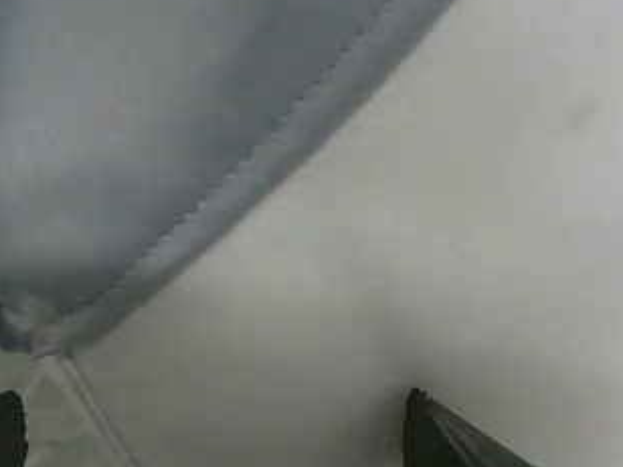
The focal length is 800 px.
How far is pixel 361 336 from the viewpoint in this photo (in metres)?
0.157

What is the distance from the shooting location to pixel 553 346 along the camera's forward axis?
172mm

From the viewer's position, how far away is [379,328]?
0.157 meters

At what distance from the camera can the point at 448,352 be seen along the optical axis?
0.538 feet

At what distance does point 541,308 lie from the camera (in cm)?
16.8

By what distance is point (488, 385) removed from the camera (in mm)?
170
